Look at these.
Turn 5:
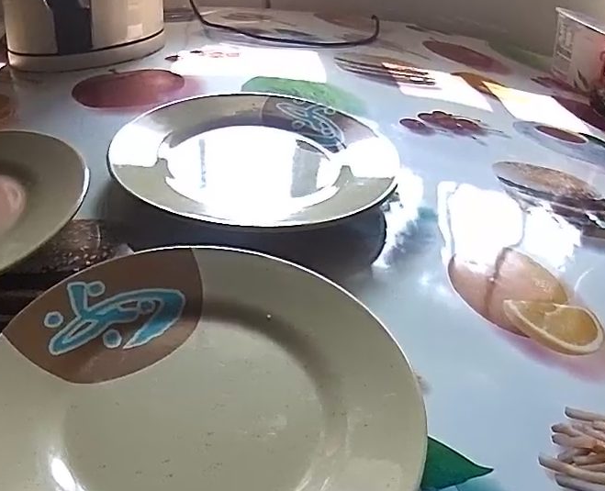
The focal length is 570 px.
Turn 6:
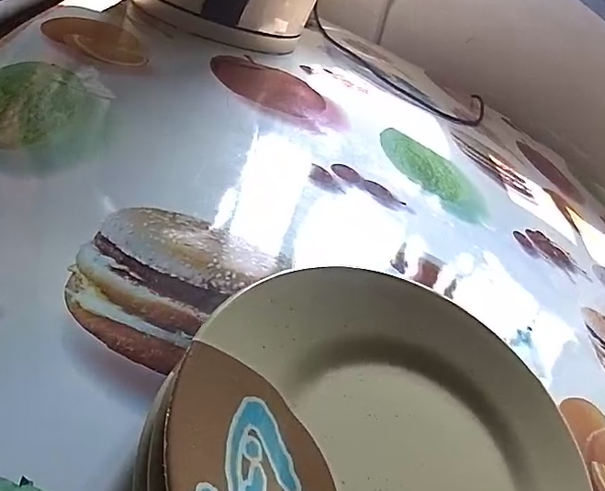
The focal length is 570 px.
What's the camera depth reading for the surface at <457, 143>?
The camera is 18.9 inches from the surface at <457, 143>.
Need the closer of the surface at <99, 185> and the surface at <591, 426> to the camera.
Closer: the surface at <99, 185>
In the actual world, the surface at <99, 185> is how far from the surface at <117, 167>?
Approximately 0.7 inches.
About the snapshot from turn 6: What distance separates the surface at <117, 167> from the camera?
That's 9.3 inches.
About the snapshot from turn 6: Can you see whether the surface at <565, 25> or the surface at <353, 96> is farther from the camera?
The more distant is the surface at <565, 25>.
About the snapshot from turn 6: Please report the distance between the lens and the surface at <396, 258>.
The surface at <396, 258> sits about 11.0 inches away.
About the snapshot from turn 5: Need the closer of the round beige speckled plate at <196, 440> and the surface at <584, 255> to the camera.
Closer: the round beige speckled plate at <196, 440>
